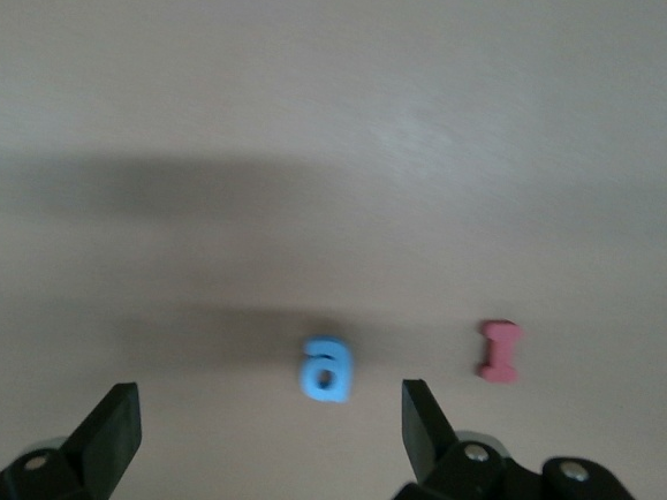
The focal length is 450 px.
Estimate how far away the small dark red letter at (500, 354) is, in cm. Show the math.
Actual span ~ 3.3 cm
Edge pixels: (498, 381), (503, 320)
Apparent span = sqrt((503 - 498)**2 + (381 - 320)**2) = 61 px
Distance from the camera = focal length * actual span / apparent span = 450 * 3.3 / 61 = 24.3 cm
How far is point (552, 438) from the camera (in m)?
0.244
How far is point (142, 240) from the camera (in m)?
0.229
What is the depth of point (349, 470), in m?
0.246
